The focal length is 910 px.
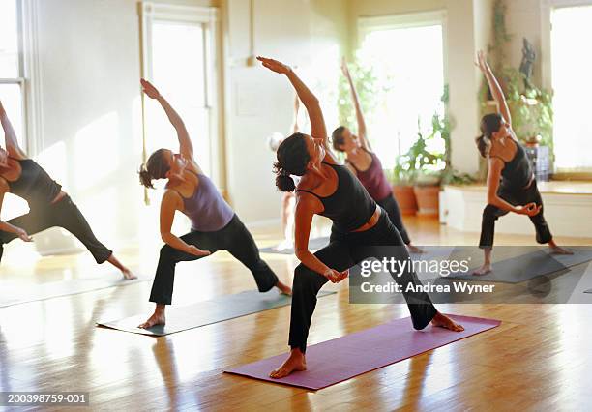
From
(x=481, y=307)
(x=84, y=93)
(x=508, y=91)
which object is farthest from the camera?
(x=508, y=91)

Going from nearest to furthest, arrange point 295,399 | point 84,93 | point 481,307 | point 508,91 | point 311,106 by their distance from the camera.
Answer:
1. point 295,399
2. point 311,106
3. point 481,307
4. point 84,93
5. point 508,91

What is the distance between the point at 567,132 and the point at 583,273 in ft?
12.8

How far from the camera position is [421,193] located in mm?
9914

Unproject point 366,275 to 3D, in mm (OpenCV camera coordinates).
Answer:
(486, 479, 6320)

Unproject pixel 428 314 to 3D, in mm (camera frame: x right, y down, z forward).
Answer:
(641, 528, 4430)

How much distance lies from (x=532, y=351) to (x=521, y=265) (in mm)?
2359

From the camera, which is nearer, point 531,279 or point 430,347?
point 430,347

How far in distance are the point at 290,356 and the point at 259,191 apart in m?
5.78

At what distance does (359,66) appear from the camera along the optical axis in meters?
10.1

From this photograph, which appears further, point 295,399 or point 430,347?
point 430,347

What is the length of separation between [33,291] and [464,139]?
5.16 metres

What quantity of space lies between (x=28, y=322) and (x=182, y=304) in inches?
35.7

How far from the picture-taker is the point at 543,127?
9.50 meters

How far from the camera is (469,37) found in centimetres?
938

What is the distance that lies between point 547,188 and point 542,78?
163 cm

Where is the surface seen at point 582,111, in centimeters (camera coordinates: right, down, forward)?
(300, -99, 954)

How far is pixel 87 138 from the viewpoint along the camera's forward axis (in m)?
8.09

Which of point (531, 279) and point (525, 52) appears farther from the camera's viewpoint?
point (525, 52)

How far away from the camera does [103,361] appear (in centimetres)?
417

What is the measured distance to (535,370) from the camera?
3.75m

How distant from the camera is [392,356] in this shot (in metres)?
4.06

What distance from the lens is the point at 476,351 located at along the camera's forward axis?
4113 mm
